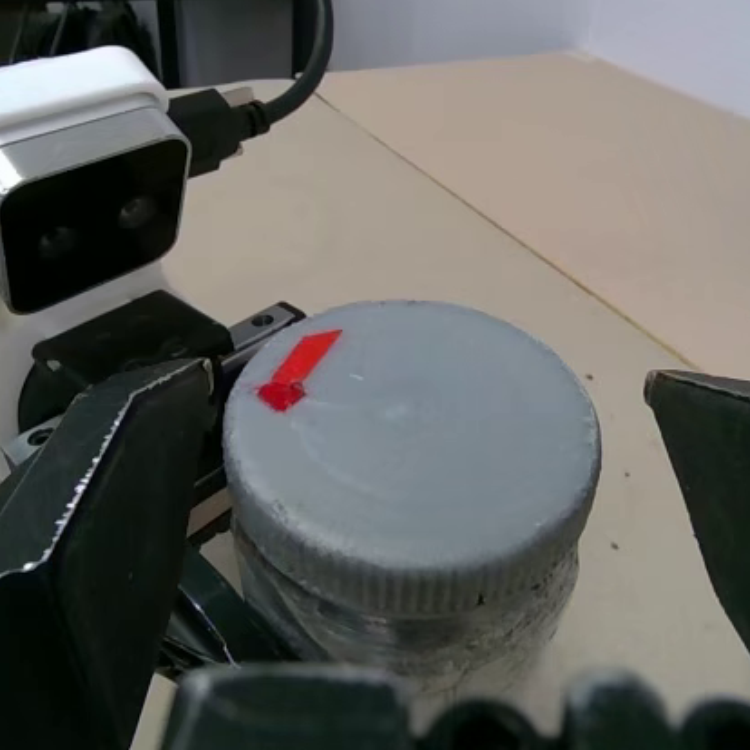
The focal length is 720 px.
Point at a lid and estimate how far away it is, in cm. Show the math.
Location: (415, 441)
Endpoints: (225, 457), (598, 457)
Size in the image = 598 − 225 = 373 px
Actual size ≈ 4.8 cm
Distance = focal length × actual size / size in the image = 720 × 4.8 / 373 = 9.3 cm
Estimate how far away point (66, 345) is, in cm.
16.0
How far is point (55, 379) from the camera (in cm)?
15.6
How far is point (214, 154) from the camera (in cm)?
16.8
